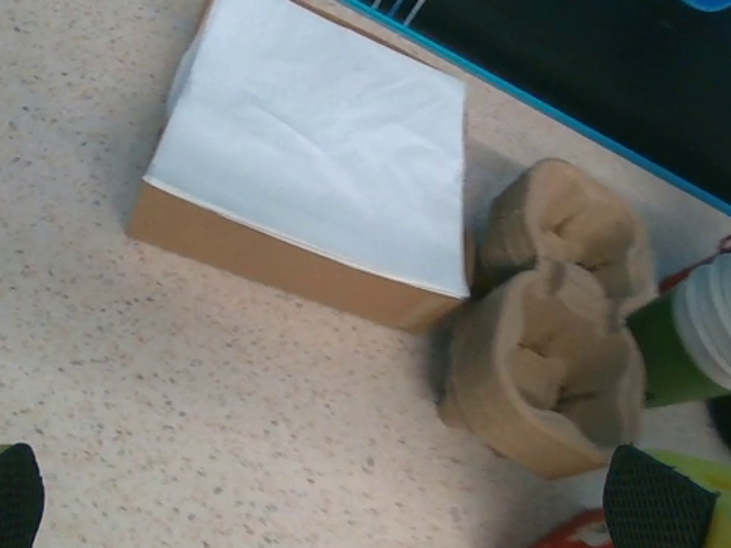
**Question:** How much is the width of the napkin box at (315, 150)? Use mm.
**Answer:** 203 millimetres

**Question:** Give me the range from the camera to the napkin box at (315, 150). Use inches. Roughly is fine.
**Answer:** 15 inches

